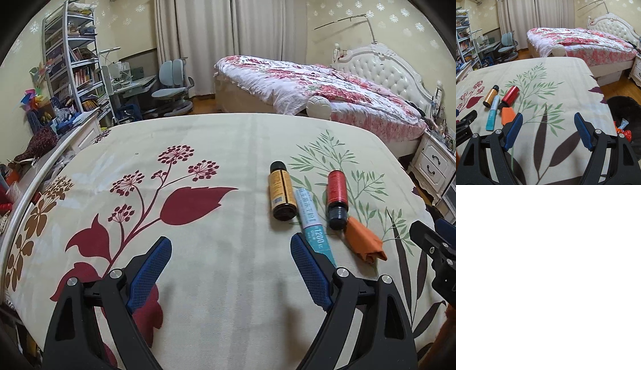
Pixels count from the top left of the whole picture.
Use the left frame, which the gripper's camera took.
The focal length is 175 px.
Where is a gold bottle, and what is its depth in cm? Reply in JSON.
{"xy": [281, 195], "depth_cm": 15.6}
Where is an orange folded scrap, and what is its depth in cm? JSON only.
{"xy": [363, 243], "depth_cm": 11.7}
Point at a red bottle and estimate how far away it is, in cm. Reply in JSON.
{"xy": [336, 195], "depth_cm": 15.2}
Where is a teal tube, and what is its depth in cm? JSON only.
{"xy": [312, 222], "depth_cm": 14.6}
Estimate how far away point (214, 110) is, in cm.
213.8
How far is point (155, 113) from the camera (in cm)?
209.6
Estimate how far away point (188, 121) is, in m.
0.353
